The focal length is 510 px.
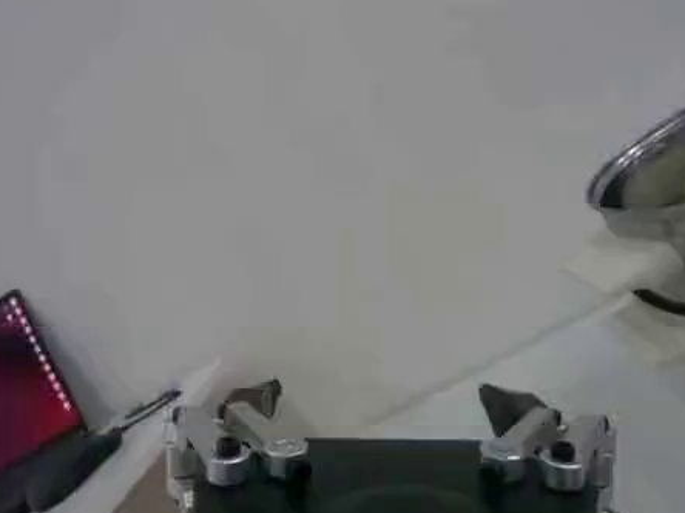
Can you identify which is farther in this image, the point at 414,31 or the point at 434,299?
the point at 434,299

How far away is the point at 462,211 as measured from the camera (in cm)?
68.3

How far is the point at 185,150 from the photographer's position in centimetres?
73.5

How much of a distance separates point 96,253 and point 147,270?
86 millimetres

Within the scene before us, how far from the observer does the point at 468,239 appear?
0.690 m

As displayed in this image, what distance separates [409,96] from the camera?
66.3 cm

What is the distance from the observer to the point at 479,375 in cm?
70.9

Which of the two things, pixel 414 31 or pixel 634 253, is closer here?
pixel 634 253

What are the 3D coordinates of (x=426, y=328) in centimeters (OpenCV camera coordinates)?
(12.1, 10.4, 72.7)

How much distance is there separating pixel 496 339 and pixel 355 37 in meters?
0.451

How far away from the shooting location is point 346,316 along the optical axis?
2.444ft

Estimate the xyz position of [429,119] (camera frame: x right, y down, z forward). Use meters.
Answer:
(0.115, -0.179, 0.665)

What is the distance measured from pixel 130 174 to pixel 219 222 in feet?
0.497

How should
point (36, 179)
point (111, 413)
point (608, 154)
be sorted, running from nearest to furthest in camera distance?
1. point (608, 154)
2. point (36, 179)
3. point (111, 413)

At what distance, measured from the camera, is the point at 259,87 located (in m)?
0.697

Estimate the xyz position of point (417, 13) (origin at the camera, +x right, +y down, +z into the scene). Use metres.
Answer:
(0.095, -0.306, 0.640)

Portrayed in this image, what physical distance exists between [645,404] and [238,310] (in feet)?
1.777

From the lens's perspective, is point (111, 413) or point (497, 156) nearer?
point (497, 156)

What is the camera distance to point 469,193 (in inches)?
26.63

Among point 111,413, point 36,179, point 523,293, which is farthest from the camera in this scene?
point 111,413

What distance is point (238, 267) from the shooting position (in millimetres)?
759

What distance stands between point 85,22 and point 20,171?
0.247m

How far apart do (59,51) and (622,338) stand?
2.608 ft
